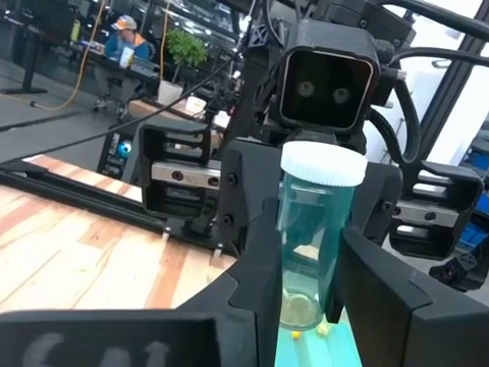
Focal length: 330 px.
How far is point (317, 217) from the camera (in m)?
0.10
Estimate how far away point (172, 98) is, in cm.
204.2
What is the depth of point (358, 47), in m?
0.17
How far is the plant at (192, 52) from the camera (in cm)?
203.8
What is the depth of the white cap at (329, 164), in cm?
9.7
